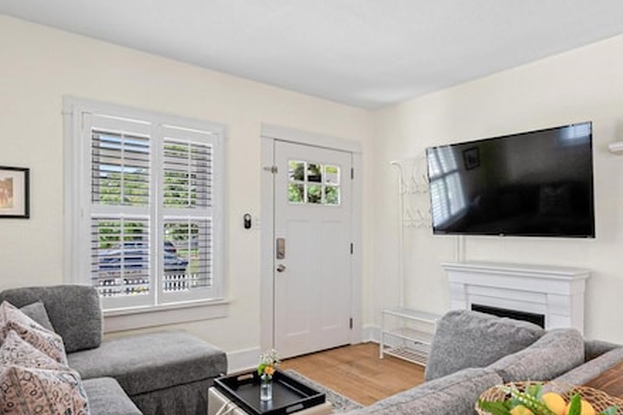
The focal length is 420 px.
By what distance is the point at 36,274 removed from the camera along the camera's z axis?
3035 millimetres

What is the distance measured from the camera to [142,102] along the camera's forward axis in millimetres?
3485

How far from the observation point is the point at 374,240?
15.6 feet

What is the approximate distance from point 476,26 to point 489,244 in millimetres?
1766

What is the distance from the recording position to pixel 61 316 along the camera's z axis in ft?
9.23

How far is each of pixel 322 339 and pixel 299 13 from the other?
3.03m

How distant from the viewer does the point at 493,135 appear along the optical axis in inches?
141

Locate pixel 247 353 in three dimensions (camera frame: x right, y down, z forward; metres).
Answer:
(-0.56, 1.33, 3.83)

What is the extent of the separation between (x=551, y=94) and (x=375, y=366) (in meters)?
2.77

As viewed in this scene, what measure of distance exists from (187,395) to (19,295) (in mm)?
1207

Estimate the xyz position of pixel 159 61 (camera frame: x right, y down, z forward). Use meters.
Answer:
(-1.17, -1.14, 3.57)

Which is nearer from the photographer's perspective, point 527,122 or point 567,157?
point 567,157

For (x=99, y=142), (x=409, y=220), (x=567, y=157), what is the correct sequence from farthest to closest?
1. (x=409, y=220)
2. (x=99, y=142)
3. (x=567, y=157)

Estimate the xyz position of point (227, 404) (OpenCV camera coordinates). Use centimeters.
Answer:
(-42, 101, 216)

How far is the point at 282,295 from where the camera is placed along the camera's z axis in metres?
4.10

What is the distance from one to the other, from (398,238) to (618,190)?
2.11 metres

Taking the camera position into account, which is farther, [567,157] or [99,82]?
[99,82]

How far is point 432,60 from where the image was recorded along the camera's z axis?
11.0ft

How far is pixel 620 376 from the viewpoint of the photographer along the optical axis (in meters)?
1.30

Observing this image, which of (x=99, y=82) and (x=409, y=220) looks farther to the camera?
(x=409, y=220)

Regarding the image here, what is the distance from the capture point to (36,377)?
4.65 ft

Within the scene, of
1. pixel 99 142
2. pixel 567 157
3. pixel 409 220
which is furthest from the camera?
pixel 409 220

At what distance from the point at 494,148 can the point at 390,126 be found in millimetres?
1528
